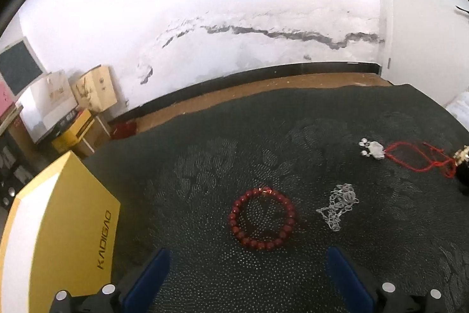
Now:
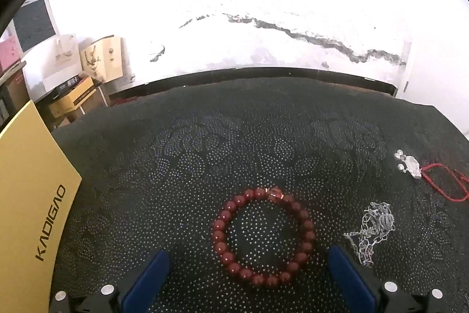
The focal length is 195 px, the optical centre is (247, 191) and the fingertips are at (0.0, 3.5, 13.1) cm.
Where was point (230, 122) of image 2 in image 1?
[228, 143]
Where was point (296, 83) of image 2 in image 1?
[276, 97]
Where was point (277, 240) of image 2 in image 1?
[271, 220]
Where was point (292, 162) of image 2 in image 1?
[277, 166]
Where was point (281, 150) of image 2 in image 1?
[268, 158]
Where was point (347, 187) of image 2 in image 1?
[318, 177]
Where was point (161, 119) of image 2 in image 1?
[173, 149]
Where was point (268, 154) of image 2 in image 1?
[259, 163]
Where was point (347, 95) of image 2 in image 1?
[319, 98]
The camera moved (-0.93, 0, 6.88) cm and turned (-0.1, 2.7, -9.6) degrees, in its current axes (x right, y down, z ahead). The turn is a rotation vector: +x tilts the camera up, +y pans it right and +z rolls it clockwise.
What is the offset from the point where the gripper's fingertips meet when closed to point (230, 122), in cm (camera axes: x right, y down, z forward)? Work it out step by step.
In image 1: (228, 143)
Lens distortion: too large to triangulate
Depth by eye ≈ 19.5 cm
Right of the camera ≈ -1.8 cm
Down from the camera ≈ -7.3 cm
From the fingertips = (right, down, depth) − fingertips = (-1.8, -7.3, 19.5) − (0.0, 3.5, 13.1) = (-1.8, -10.8, 6.4) cm
If I closed now, would that point be between the fingertips? no
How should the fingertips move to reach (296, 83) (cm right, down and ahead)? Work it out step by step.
In image 1: (276, 97)
Lens distortion: too large to triangulate
Depth by eye ≈ 25.8 cm
Right of the camera ≈ 7.6 cm
Down from the camera ≈ -16.6 cm
From the fingertips = (right, down, depth) − fingertips = (7.6, -16.6, 25.8) − (0.0, 3.5, 13.1) = (7.6, -20.1, 12.7) cm
If I closed now, would that point be between the fingertips? no
